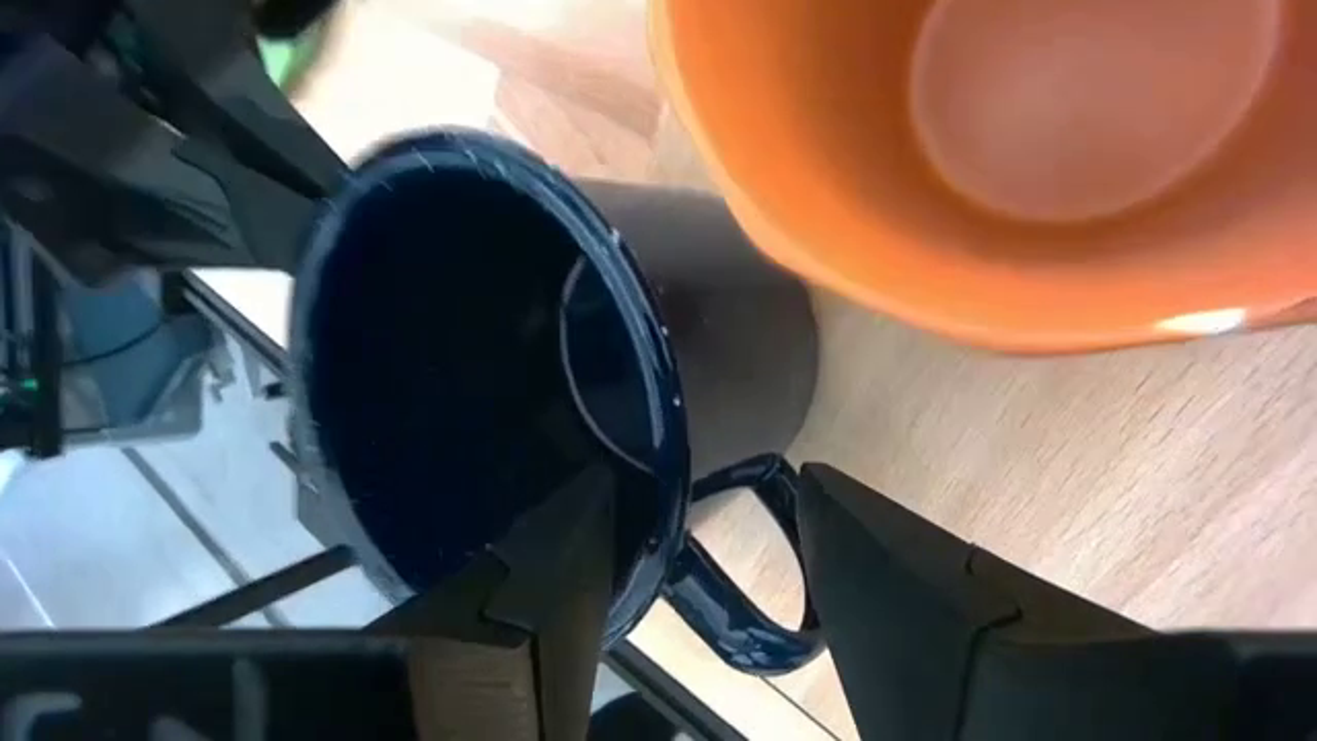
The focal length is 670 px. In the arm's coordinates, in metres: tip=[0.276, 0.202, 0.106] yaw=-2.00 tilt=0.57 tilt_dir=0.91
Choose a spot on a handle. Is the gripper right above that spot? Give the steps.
Handle: at (762, 647)
Where the gripper would land: (717, 489)
Offset right in the picture ≈ 0.006 m
Offset up in the picture ≈ -0.032 m
Picture right, in the arm's axes = (cos(yaw), sin(yaw)) = (cos(-2.00), sin(-2.00)) = (-0.416, -0.909)
Picture up, in the arm's axes = (-sin(yaw), cos(yaw)) = (0.909, -0.416)
Move = offset right × picture right + offset up × picture up = 0.006 × (-0.416, -0.909) + (-0.032) × (0.909, -0.416) = (-0.032, 0.008) m
New position = tip + move = (0.276, 0.202) + (-0.032, 0.008) = (0.244, 0.210) m
Distance to move = √((-0.032)² + 0.008²) = 0.033 m
Lined up (within 0.02 m)? 0.033 ≥ 0.02, so no
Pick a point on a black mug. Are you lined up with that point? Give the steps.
Black mug: at (486, 377)
Where the gripper would land: (717, 489)
Offset right in the picture ≈ -0.084 m
Offset up in the picture ≈ 0.002 m
Picture right, in the arm's axes = (cos(yaw), sin(yaw)) = (cos(-2.00), sin(-2.00)) = (-0.416, -0.909)
Picture up, in the arm's axes = (-sin(yaw), cos(yaw)) = (0.909, -0.416)
Move = offset right × picture right + offset up × picture up = -0.084 × (-0.416, -0.909) + 0.002 × (0.909, -0.416) = (0.037, 0.076) m
New position = tip + move = (0.276, 0.202) + (0.037, 0.076) = (0.313, 0.278) m
Distance to move = √(0.037² + 0.076²) = 0.085 m
Lined up (within 0.02 m)? 0.085 ≥ 0.02, so no
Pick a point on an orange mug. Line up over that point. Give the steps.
Orange mug: at (1021, 165)
Where the gripper would land: (717, 489)
Offset right in the picture ≈ 0.035 m
Offset up in the picture ≈ 0.054 m
Picture right, in the arm's axes = (cos(yaw), sin(yaw)) = (cos(-2.00), sin(-2.00)) = (-0.416, -0.909)
Picture up, in the arm's axes = (-sin(yaw), cos(yaw)) = (0.909, -0.416)
Move = offset right × picture right + offset up × picture up = 0.035 × (-0.416, -0.909) + 0.054 × (0.909, -0.416) = (0.035, -0.054) m
New position = tip + move = (0.276, 0.202) + (0.035, -0.054) = (0.311, 0.148) m
Distance to move = √(0.035² + (-0.054)²) = 0.064 m
Lined up to begin with (within 0.02 m)? 0.064 ≥ 0.02, so no
